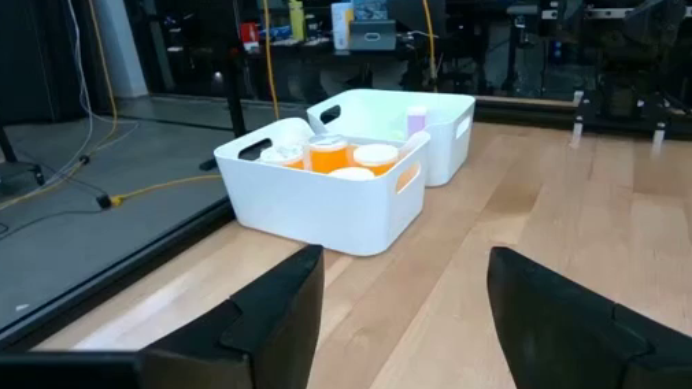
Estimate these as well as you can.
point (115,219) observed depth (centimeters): 252.8
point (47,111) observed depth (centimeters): 404.5
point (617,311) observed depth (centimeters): 6.7
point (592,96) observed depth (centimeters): 68.1
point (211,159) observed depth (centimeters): 326.3
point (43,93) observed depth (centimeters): 399.1
